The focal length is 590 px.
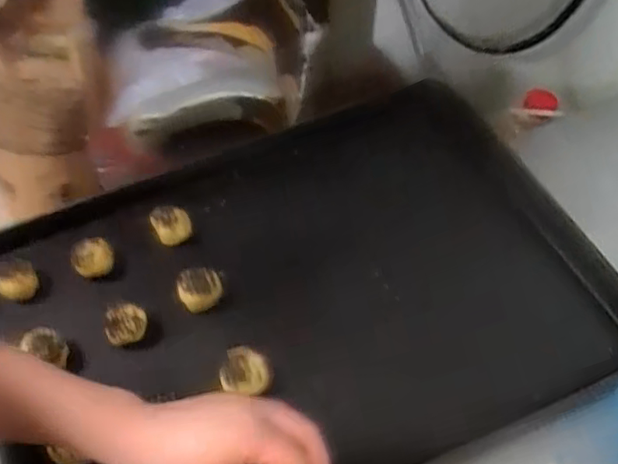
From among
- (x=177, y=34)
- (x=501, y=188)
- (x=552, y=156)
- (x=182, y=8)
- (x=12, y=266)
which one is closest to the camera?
(x=12, y=266)

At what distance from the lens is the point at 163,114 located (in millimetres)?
1131

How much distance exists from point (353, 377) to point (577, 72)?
23.54 inches

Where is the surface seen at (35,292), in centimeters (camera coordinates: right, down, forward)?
(-27.5, 6.1, 56.6)

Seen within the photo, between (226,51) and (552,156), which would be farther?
(226,51)

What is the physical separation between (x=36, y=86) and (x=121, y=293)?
0.70 meters

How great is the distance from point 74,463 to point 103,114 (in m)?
0.82

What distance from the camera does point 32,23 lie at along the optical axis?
119.4 centimetres

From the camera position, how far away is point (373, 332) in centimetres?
69.1

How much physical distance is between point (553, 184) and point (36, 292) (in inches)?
26.66

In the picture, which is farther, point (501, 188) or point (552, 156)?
point (552, 156)

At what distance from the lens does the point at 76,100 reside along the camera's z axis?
1.13 metres

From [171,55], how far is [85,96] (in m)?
0.19

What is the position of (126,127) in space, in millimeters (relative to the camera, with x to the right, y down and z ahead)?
(-356, -196, 1147)

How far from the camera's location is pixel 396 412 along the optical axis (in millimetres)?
684

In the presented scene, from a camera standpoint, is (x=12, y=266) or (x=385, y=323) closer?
(x=12, y=266)

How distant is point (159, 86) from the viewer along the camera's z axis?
113.9 cm

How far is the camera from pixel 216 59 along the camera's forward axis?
3.508 feet

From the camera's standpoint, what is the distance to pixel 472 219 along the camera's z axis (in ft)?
2.22

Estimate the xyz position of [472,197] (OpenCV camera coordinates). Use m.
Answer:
(0.170, -0.032, 0.672)

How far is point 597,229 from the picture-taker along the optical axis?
847mm

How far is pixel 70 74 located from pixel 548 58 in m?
0.80

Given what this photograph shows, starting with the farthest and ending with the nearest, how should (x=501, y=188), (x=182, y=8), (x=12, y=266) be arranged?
(x=182, y=8), (x=501, y=188), (x=12, y=266)
